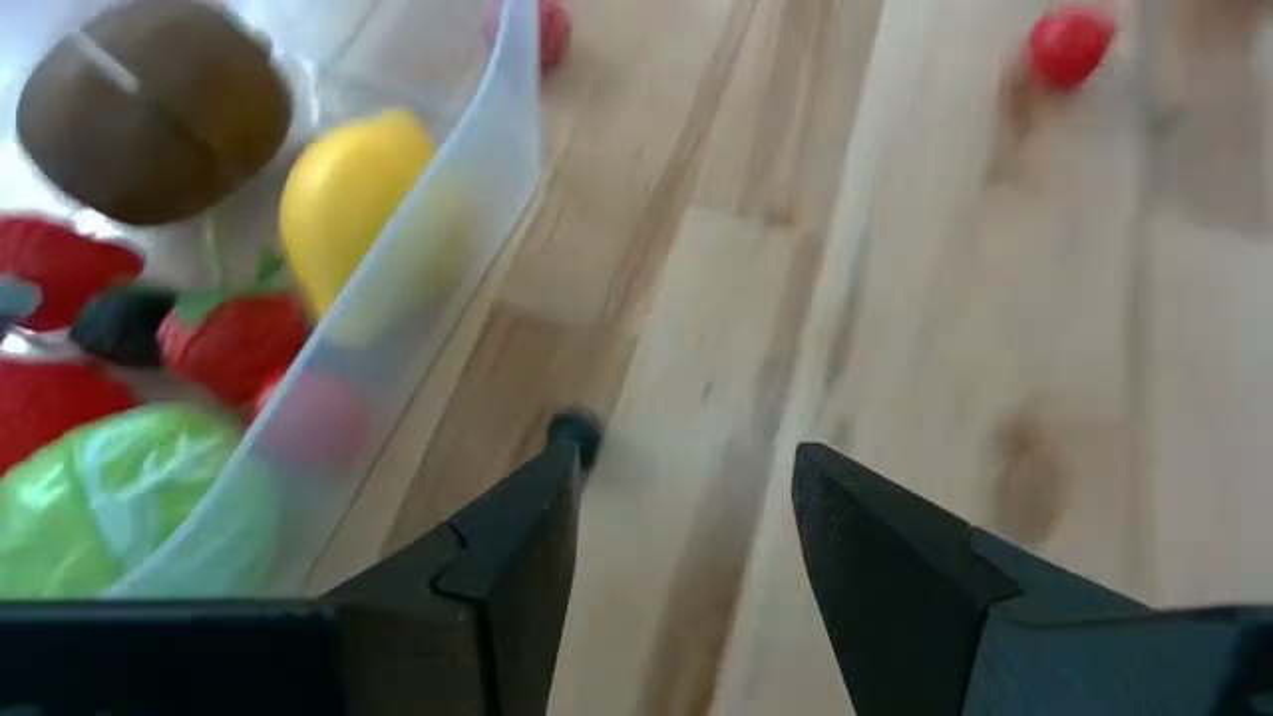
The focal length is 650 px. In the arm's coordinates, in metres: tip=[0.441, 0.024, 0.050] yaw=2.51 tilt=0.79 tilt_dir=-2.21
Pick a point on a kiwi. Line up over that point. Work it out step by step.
Kiwi: pixel (156, 100)
Where the gripper would land: (681, 538)
Offset right in the image: about -0.129 m
Offset up in the image: about 0.098 m
Image right, in the arm's axes = (cos(yaw), sin(yaw)) = (cos(2.51), sin(2.51)) = (-0.807, 0.590)
Image up, in the arm's axes = (-sin(yaw), cos(yaw)) = (-0.590, -0.807)
Move = offset right * image right + offset up * image up = -0.129 * (-0.807, 0.590) + 0.098 * (-0.590, -0.807) = (0.046, -0.155) m
New position = tip + move = (0.441, 0.024) + (0.046, -0.155) = (0.487, -0.131) m
Distance to move = sqrt(0.046^2 + (-0.155)^2) = 0.162 m
Lined up before moving (within 0.02 m)? 0.162 >= 0.02, so no
